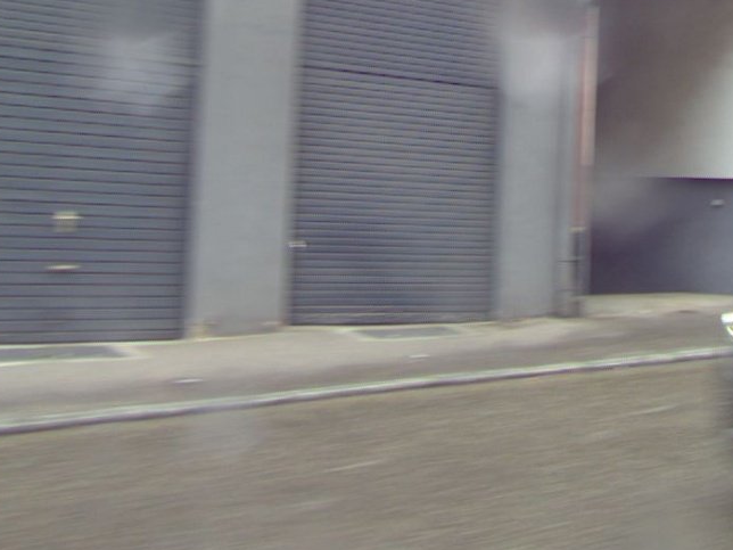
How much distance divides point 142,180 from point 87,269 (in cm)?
83

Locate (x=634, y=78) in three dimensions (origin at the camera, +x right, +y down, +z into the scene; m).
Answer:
(3.55, -2.51, 14.73)

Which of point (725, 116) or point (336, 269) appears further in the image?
point (725, 116)

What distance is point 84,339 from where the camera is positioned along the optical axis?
8.96 metres

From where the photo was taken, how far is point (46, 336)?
8.91m

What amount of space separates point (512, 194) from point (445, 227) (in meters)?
0.79

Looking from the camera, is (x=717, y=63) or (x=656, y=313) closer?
(x=656, y=313)

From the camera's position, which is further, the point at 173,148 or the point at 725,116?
the point at 725,116

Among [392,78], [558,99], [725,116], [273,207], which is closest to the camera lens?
[273,207]

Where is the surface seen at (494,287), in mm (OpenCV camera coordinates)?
(1245, 111, 11031)

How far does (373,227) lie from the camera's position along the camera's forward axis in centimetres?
1037

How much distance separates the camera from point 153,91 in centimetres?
912

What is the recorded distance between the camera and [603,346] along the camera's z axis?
949 cm

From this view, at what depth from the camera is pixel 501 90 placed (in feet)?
35.8

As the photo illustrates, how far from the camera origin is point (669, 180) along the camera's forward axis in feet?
47.2

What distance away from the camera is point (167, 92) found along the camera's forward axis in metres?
9.27

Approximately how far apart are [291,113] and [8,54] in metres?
2.51

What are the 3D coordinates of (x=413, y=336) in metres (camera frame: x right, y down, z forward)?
(0.40, 0.49, 9.68)

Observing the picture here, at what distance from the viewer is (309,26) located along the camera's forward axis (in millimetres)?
9863

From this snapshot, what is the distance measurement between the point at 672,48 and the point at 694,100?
30.8 inches

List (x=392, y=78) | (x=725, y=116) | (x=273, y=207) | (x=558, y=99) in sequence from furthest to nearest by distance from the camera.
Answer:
1. (x=725, y=116)
2. (x=558, y=99)
3. (x=392, y=78)
4. (x=273, y=207)

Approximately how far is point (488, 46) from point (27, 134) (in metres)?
4.57

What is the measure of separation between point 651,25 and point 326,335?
24.0 ft
